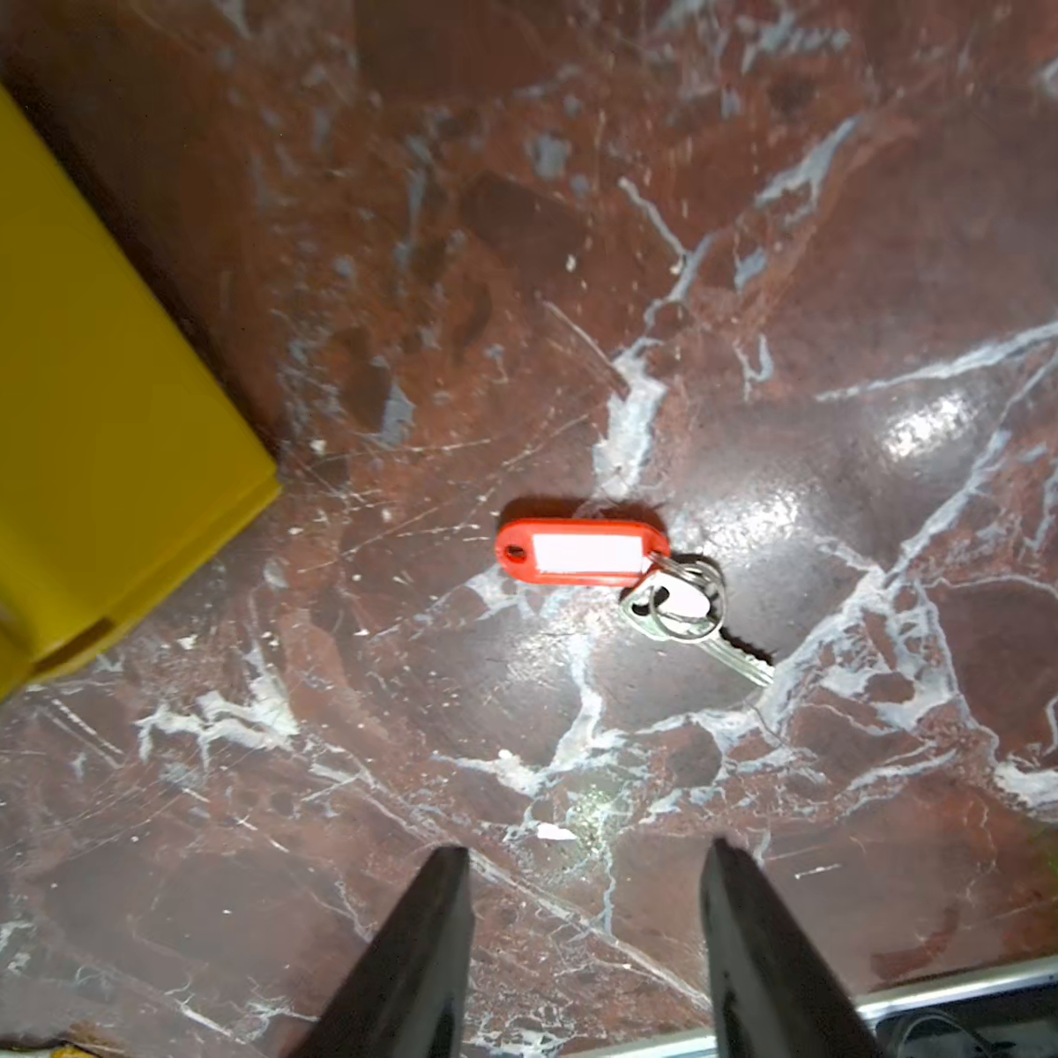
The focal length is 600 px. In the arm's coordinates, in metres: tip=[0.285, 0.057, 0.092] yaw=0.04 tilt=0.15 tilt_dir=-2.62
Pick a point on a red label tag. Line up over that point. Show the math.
Red label tag: at (609, 569)
Where the gripper would land: (630, 566)
Offset right in the picture ≈ -0.006 m
Offset up in the picture ≈ -0.001 m
Picture right, in the arm's axes = (cos(yaw), sin(yaw)) = (cos(0.04), sin(0.04)) = (0.999, 0.040)
Picture up, in the arm's axes = (-sin(yaw), cos(yaw)) = (-0.040, 0.999)
Move = offset right × picture right + offset up × picture up = -0.006 × (0.999, 0.040) + (-0.001) × (-0.040, 0.999) = (-0.006, -0.001) m
New position = tip + move = (0.285, 0.057) + (-0.006, -0.001) = (0.279, 0.056) m
Length of the move = √((-0.006)² + (-0.001)²) = 0.006 m
Lined up already (within 0.02 m)? 0.006 < 0.02, so yes
